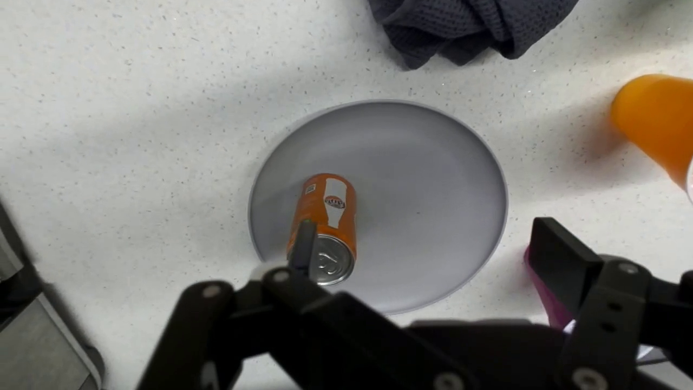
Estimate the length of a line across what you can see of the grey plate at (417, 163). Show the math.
Real size ≈ 25.8 cm
Edges: (273, 150), (493, 250)
Size in the image = sqrt((493 - 273)^2 + (250 - 150)^2) = 242 px
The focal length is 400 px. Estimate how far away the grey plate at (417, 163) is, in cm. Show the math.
Depth = focal length * real size / size in the image = 400 * 25.8 / 242 = 42.6 cm
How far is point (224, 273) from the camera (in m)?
0.456
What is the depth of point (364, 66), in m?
0.343
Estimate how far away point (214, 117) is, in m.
0.362
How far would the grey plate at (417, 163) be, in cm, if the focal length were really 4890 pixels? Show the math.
Depth = focal length * real size / size in the image = 4890 * 25.8 / 242 = 521.3 cm
